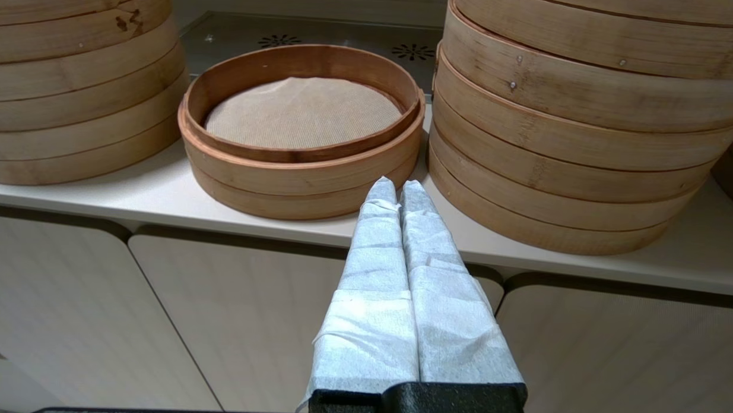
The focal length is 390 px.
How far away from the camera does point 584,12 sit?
0.239 meters

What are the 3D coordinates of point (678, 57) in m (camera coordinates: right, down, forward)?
(0.192, -0.092, 0.237)

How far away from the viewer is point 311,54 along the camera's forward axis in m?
0.524

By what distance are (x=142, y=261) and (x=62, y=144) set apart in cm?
15.0

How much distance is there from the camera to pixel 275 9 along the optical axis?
846 millimetres

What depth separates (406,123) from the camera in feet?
1.278

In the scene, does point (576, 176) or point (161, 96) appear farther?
point (161, 96)

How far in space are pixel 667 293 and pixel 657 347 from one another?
87 mm

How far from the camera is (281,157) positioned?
34.2 cm

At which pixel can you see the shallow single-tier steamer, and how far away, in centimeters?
[301,169], 34.3 centimeters

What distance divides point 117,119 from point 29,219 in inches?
6.50

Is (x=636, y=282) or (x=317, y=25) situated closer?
(x=636, y=282)

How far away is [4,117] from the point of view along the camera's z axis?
0.361 m

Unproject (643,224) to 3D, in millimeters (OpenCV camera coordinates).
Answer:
(245, 16, 340)

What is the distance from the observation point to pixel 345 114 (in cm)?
45.4

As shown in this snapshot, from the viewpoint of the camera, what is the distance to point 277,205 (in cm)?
37.1

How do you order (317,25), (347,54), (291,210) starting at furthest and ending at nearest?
1. (317,25)
2. (347,54)
3. (291,210)

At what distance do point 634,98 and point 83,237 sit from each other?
54.9 cm
